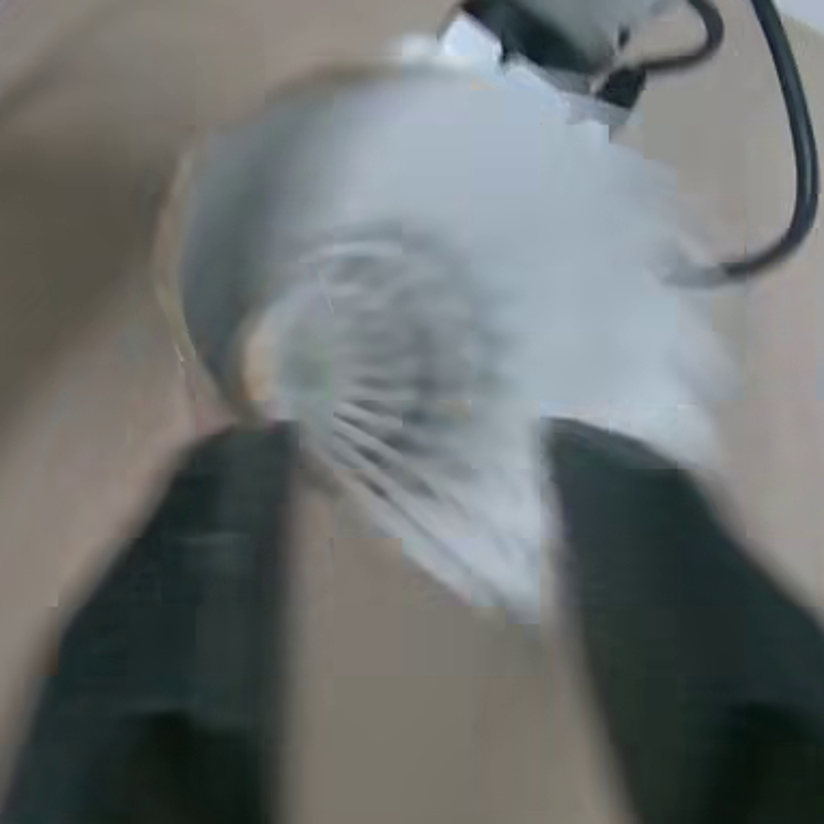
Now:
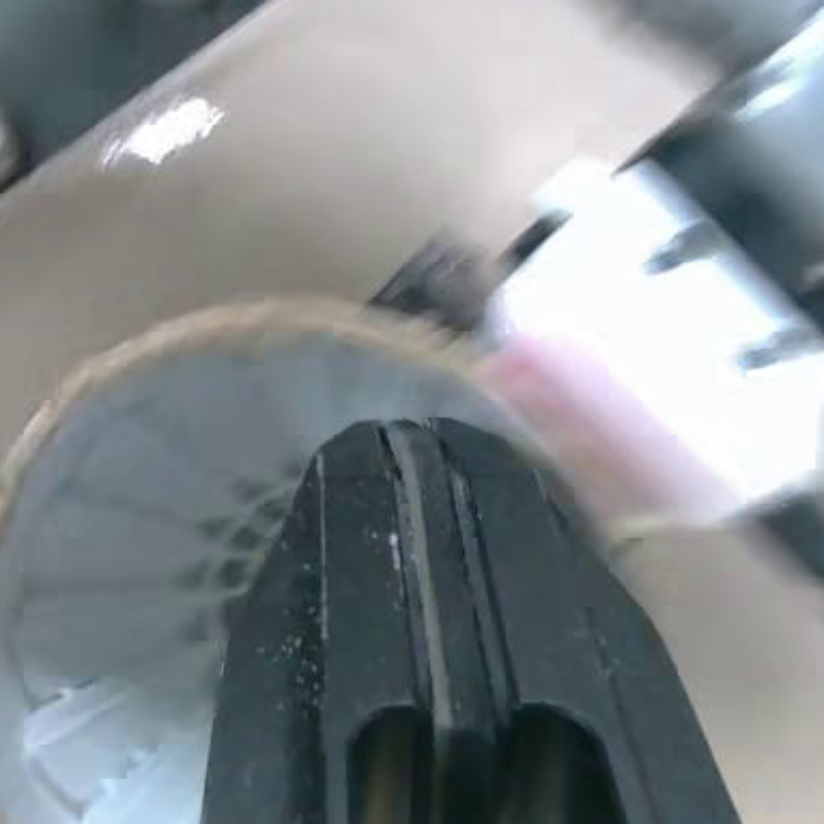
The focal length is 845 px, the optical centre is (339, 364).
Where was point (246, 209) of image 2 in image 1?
[80, 158]
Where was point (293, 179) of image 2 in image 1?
[111, 126]
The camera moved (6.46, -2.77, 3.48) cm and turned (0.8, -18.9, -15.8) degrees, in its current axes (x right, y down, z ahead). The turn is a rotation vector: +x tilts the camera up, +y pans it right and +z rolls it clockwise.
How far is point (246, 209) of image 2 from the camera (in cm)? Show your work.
Match in image 1: (80, 158)
Lens distortion: small
Without the rotation = (80, 158) rotated by (-0.8, 18.9, 15.8) degrees = (425, 154)
Disparity in x = 425 - 246 = 179 px
Pixels from centre = 425 - 339 = 86 px
Depth = (focal length * move right - pixels from centre * move ahead) / disparity = (845 * 6.46 - 86 * 3.48) / 179 = (5458.7 - 299.28) / 179 = 5159.42 / 179 = 28.8 cm
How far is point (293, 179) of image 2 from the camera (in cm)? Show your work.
Match in image 1: (111, 126)
Lens distortion: small
Without the rotation = (111, 126) rotated by (-0.8, 18.9, 15.8) degrees = (462, 129)
Disparity in x = 462 - 293 = 169 px
Pixels from centre = 462 - 339 = 123 px
Depth = (focal length * move right - pixels from centre * move ahead) / disparity = (845 * 6.46 - 123 * 3.48) / 169 = (5458.7 - 428.04) / 169 = 5030.66 / 169 = 29.8 cm
